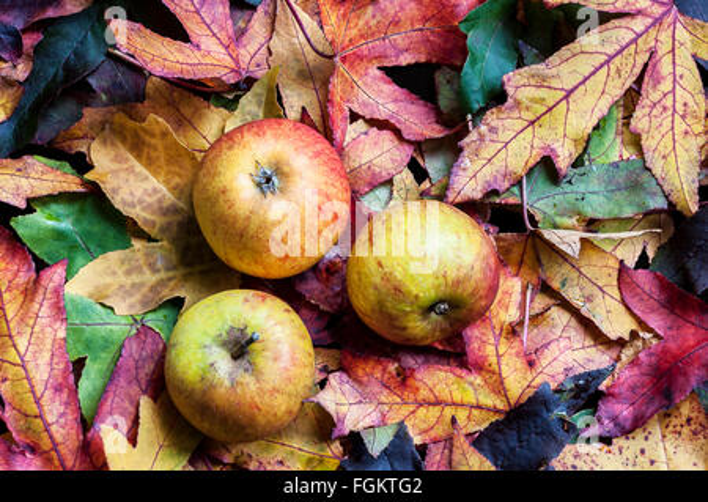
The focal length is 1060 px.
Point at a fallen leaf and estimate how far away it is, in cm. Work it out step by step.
Pixel: (159, 213)
Endpoints: (137, 123), (159, 302)
Apparent size = √((159 - 137)² + (302 - 123)²) = 180 px
Actual size ≈ 8.2 cm
Distance = focal length × actual size / apparent size = 1060 × 8.2 / 180 = 48.3 cm
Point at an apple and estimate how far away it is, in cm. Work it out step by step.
Pixel: (271, 197)
Endpoints: (255, 276), (288, 120)
Apparent size = √((288 - 255)² + (276 - 120)²) = 159 px
Actual size ≈ 6.9 cm
Distance = focal length × actual size / apparent size = 1060 × 6.9 / 159 = 46.0 cm
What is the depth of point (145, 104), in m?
0.491
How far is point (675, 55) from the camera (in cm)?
48.5
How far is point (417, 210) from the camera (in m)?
0.472
